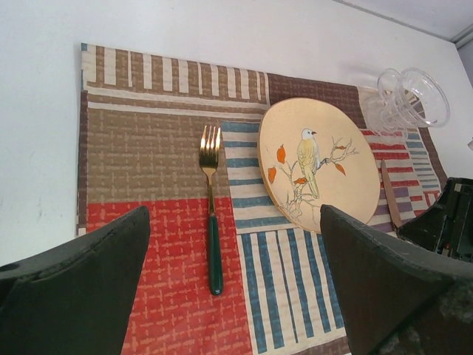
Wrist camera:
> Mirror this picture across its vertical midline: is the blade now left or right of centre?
left
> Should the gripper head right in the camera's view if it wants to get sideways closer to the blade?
yes
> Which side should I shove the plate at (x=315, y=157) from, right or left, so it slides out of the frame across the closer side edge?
left
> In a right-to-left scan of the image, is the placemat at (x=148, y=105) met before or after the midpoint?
after
